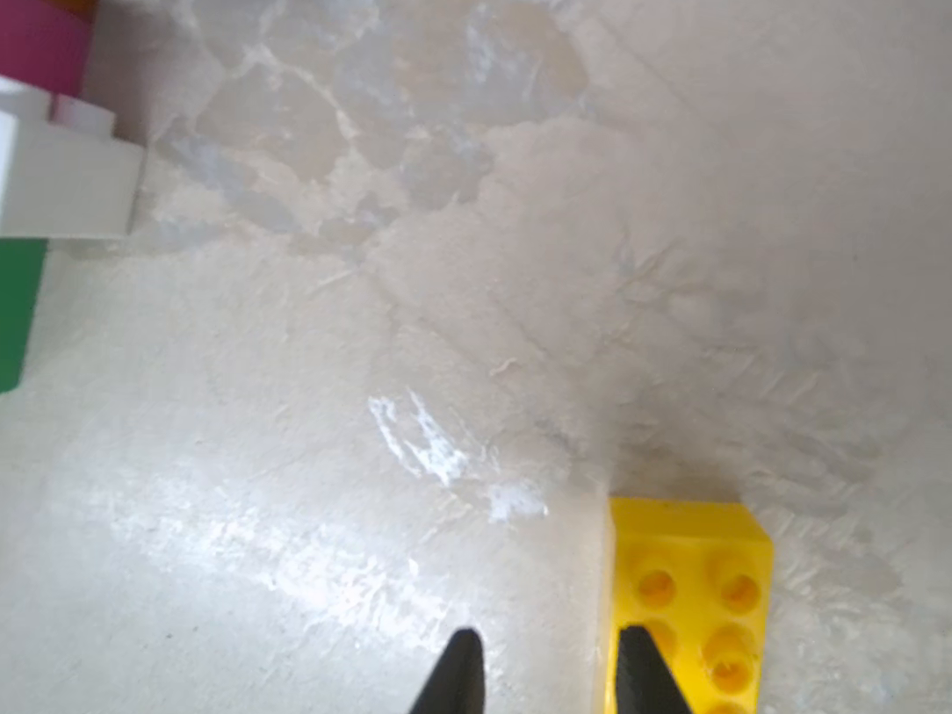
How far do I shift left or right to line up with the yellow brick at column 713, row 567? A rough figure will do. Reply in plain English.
3 centimetres right to line up with the yellow brick at column 713, row 567.
